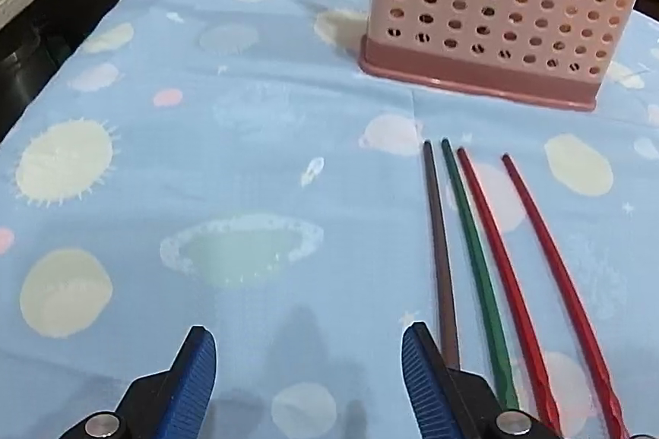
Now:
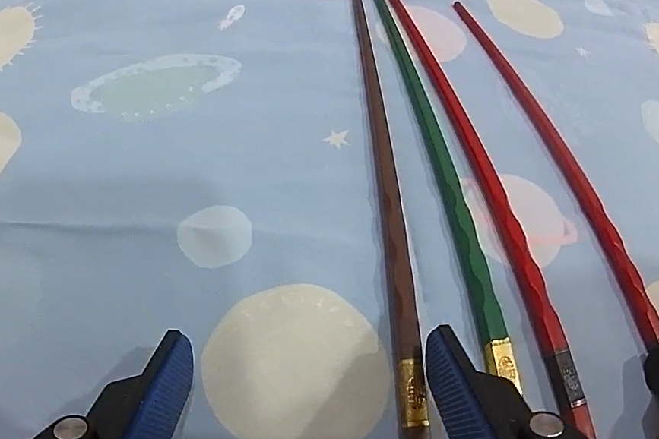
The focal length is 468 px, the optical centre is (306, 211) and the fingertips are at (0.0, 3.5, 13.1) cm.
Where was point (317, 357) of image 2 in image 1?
out of view
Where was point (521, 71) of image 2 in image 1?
[571, 239]
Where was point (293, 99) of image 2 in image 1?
[372, 276]
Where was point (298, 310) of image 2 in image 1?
out of view
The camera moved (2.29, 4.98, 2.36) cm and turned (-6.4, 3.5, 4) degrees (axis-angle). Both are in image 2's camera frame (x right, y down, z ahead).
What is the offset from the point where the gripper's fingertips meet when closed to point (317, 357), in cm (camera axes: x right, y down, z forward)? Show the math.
Match in image 1: out of view, so can't triangulate
Depth by eye ≈ 13.0 cm
Right of the camera = (x - centre x) × depth / focal length = (317 - 306) × 13.0 / 468 = 0.3 cm
Down from the camera = (y - centre y) × depth / focal length = (357 - 211) × 13.0 / 468 = 4.1 cm
From the fingertips = (right, down, depth) - fingertips = (0.3, 4.1, 13.0) - (0.0, 3.5, 13.1) = (0.3, 0.6, -0.1) cm
Between the fingers? yes
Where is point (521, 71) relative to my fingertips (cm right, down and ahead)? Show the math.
Match in image 1: (571, 239)
Lens distortion: too large to triangulate
Depth by eye ≈ 20.9 cm
Right of the camera ≈ 10.7 cm
Down from the camera ≈ -7.0 cm
From the fingertips = (right, down, depth) - fingertips = (10.7, -7.0, 20.9) - (0.0, 3.5, 13.1) = (10.7, -10.5, 7.8) cm
Between the fingers? no
